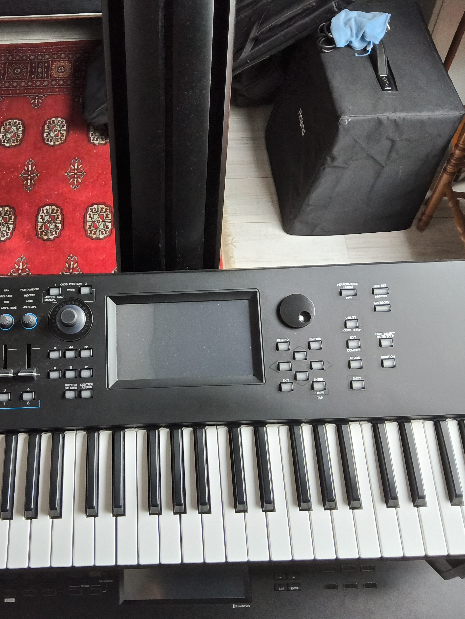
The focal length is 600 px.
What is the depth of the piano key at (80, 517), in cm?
68.1
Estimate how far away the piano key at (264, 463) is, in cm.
67.3
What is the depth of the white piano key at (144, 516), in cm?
68.0
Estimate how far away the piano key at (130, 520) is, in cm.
67.9
